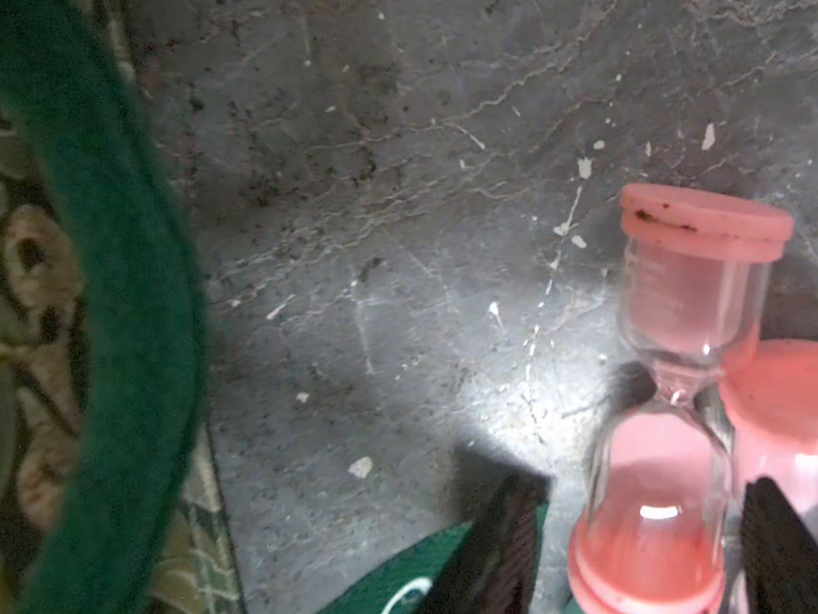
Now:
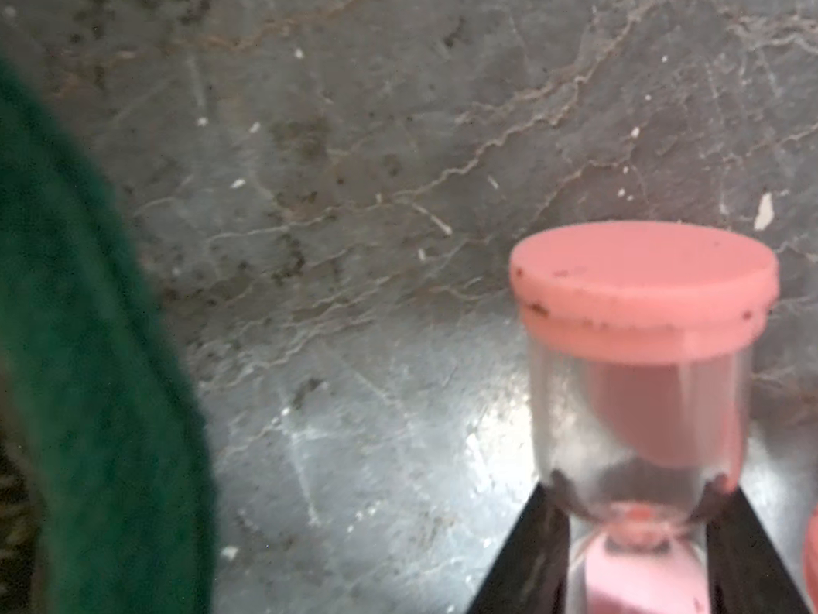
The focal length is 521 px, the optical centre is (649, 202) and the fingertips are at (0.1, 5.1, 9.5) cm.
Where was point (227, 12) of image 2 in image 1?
out of view
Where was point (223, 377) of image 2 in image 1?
[308, 256]
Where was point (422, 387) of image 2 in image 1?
[458, 265]
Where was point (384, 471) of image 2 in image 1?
[426, 330]
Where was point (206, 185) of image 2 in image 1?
[306, 109]
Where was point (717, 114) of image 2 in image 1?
[676, 66]
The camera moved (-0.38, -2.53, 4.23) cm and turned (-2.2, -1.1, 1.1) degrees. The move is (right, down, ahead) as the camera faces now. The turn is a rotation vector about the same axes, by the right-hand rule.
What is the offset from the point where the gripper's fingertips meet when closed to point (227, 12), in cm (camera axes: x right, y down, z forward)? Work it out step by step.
Same point in image 1: out of view, so can't triangulate
Depth ≈ 10.2 cm
Right of the camera ≈ -8.3 cm
Down from the camera ≈ -3.5 cm
Offset = (right, down, depth) - fingertips = (-8.3, -3.5, 10.2) - (0.1, 5.1, 9.5) = (-8.4, -8.6, 0.7) cm
Between the fingers? no
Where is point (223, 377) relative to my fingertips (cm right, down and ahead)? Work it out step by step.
Same point in image 1: (308, 256)
Lens distortion: small
Without the rotation = (308, 256) rotated by (2.2, 1.1, -1.1) degrees = (324, 242)
Shift in y = 242 - 377 = -135 px
Pixels from centre = 242 - 202 = 40 px
Depth = (focal length * move down - pixels from centre * move ahead) / shift = (521 * (-2.53) - 40 * 4.23) / (-135) = (-1318.13 - 169.2) / (-135) = -1487.33 / (-135) = 11.0 cm
Right of the camera ≈ -9.0 cm
Down from the camera ≈ 3.5 cm
Offset = (right, down, depth) - fingertips = (-9.0, 3.5, 11.0) - (0.1, 5.1, 9.5) = (-9.1, -1.6, 1.5) cm
Between the fingers? no
